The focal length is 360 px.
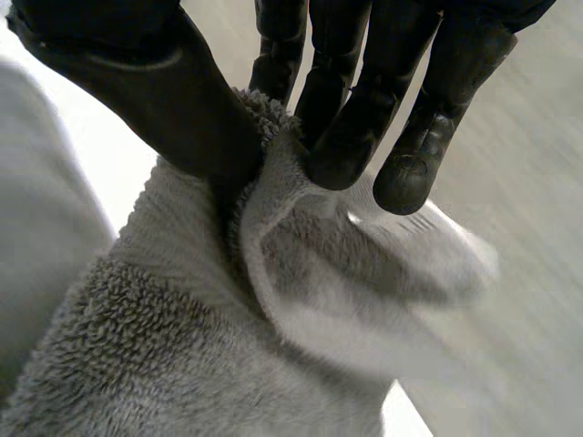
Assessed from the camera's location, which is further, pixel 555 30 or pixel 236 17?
pixel 236 17

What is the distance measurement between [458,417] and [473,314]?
161 millimetres

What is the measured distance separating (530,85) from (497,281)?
0.963 ft

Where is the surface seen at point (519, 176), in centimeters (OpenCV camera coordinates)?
(34.0, -5.8, 52.3)

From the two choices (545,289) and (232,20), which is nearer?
(545,289)

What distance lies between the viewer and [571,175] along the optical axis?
0.496 metres

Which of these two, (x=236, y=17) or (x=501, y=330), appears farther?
(x=236, y=17)

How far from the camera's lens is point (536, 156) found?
515 mm

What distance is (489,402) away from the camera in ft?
1.738

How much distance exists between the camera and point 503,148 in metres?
0.533

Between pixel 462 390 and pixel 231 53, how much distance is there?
2.457ft

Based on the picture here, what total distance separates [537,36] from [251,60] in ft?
1.605

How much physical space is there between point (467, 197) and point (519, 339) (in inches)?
8.63

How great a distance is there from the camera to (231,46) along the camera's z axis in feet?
2.461

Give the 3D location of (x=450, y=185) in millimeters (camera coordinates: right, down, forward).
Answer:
(255, -48, 563)

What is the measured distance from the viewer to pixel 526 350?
0.512 metres

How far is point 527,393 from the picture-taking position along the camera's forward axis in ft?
1.674

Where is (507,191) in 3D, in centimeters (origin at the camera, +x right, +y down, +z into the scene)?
(32.6, -3.5, 52.9)

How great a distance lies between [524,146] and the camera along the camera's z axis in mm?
522

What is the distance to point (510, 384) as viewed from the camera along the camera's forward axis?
51.9 cm

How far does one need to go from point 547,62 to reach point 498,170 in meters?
0.166
